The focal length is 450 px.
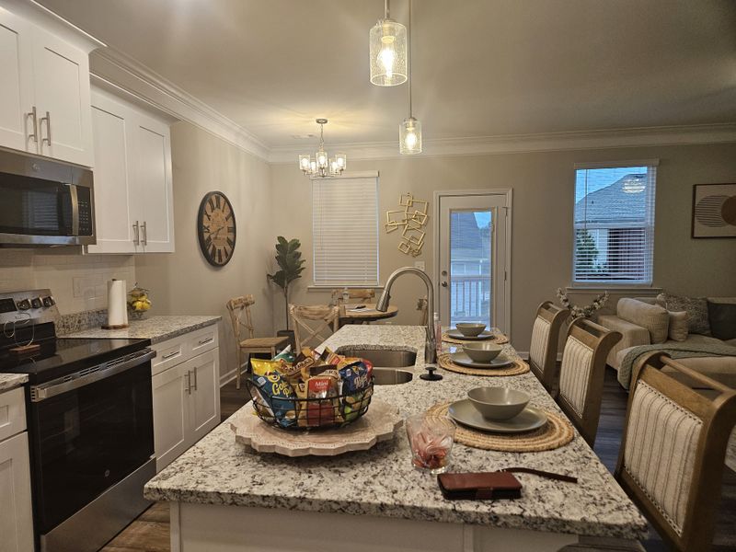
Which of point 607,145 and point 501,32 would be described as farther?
point 607,145

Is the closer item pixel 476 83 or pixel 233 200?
pixel 476 83

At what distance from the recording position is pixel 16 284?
238 cm

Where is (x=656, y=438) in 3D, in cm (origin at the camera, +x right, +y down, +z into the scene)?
(71, 40, 111)

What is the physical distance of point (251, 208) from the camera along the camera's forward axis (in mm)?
5324

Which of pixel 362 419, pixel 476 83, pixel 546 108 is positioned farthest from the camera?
pixel 546 108

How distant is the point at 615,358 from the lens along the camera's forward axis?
451 cm

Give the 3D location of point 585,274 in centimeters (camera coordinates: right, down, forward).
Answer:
(257, -2, 537)

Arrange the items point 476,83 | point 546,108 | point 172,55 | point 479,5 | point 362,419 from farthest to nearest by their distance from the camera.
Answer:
point 546,108 → point 476,83 → point 172,55 → point 479,5 → point 362,419

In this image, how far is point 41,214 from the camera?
213 centimetres

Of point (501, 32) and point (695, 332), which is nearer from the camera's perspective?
point (501, 32)

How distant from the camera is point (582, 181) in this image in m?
5.30

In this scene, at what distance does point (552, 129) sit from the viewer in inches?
199

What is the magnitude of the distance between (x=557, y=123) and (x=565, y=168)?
2.18ft

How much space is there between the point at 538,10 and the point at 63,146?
8.62ft

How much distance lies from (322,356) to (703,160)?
5.60 m

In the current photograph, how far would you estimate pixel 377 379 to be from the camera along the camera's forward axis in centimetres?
190

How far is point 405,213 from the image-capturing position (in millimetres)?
5668

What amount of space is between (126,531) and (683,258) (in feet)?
19.0

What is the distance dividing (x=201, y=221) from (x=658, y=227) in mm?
4947

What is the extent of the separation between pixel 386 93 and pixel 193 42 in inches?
60.8

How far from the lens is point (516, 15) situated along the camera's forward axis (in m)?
2.60

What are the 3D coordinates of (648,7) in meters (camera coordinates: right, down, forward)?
(1.56, -1.49, 2.52)
